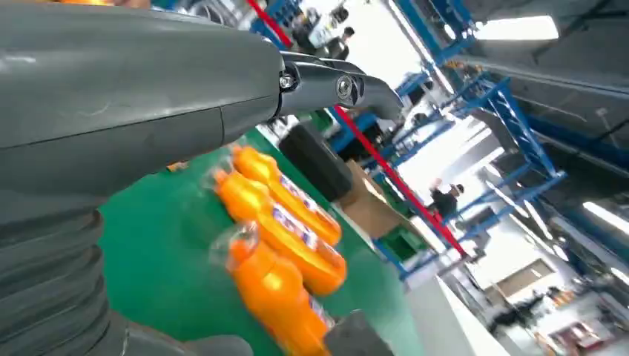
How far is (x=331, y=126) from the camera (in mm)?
2317

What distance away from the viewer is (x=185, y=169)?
47.6 centimetres
